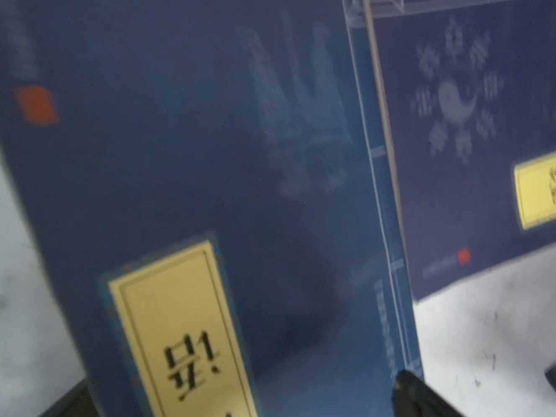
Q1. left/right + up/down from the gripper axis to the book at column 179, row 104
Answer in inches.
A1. 0.8 in left, 3.2 in up.

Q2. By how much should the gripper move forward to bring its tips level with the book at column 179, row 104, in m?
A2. 0.026 m.

